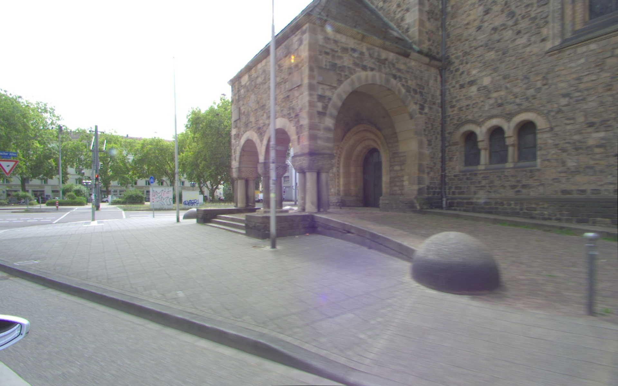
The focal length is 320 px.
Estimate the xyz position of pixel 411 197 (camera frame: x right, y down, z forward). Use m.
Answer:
(4.28, -0.07, 13.24)

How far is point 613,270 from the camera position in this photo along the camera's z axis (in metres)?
5.30

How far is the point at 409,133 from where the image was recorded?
1323 cm

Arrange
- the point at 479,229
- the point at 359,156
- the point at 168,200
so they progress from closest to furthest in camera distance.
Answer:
the point at 479,229
the point at 359,156
the point at 168,200

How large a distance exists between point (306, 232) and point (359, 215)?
3.64m

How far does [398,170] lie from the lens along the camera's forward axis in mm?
13880

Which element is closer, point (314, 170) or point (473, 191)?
point (314, 170)

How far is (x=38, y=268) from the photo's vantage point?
639cm

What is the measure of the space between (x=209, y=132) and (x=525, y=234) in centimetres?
5447

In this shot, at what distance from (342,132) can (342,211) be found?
13.3 feet

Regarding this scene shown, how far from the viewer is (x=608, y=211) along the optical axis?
9373mm

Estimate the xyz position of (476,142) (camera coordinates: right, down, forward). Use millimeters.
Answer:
(6959, -2258, 13156)

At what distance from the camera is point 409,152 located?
13.4 meters

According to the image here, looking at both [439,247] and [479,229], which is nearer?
[439,247]

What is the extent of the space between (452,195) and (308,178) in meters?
7.06

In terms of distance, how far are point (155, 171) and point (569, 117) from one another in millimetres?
84272

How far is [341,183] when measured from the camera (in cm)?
1730

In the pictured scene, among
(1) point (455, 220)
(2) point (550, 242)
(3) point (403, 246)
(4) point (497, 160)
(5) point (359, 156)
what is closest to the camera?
(3) point (403, 246)

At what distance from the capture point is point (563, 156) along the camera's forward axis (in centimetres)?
1035

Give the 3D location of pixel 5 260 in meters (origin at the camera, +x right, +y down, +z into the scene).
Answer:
(-6.87, 1.35, 7.15)

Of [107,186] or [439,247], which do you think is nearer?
[439,247]

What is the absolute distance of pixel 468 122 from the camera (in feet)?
42.6

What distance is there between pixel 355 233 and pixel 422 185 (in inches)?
248
